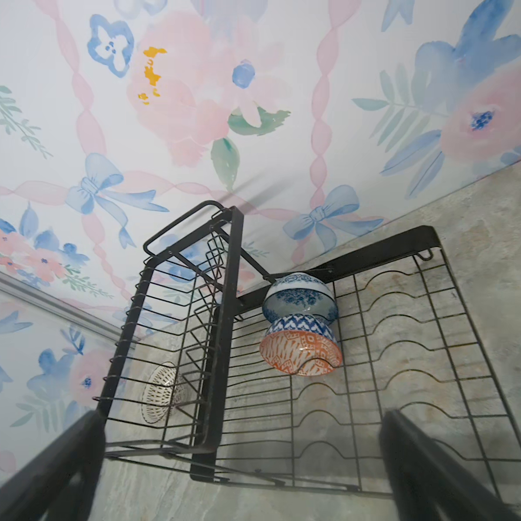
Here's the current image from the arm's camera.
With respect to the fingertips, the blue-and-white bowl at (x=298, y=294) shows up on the right side of the frame.
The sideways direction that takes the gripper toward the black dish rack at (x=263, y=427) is right.
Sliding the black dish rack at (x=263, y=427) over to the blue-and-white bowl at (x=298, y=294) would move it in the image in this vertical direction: up.
